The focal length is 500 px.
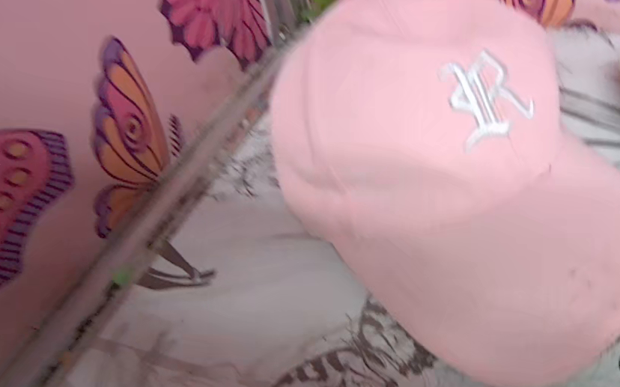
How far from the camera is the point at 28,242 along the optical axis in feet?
1.158

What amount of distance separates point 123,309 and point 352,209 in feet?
0.452

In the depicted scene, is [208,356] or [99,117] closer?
[208,356]

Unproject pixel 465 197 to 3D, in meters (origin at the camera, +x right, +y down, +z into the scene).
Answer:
(0.071, 0.002, 0.223)

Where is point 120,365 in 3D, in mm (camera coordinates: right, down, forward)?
(-85, 77, 278)

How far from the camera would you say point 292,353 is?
0.256 meters

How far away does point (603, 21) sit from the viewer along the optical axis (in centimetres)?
38.4

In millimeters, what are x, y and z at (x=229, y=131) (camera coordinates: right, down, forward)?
(-54, -44, 401)

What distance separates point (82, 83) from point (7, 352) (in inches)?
6.09

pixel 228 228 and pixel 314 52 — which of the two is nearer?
pixel 314 52

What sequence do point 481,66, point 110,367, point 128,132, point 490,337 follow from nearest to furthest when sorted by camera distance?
point 490,337, point 481,66, point 110,367, point 128,132

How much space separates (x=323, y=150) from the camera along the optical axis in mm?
237

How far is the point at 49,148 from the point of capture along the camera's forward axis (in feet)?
1.168

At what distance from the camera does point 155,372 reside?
27.0 centimetres

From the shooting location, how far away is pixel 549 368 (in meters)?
0.188

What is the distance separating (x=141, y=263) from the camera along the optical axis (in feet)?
1.070

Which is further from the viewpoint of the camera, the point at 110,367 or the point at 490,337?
the point at 110,367

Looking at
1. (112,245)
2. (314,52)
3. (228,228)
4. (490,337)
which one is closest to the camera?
(490,337)

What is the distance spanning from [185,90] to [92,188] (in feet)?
0.330

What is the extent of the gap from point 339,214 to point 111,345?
0.432ft

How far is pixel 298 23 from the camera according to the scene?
502mm

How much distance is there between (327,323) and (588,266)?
13.0 cm

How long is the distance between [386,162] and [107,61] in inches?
9.18
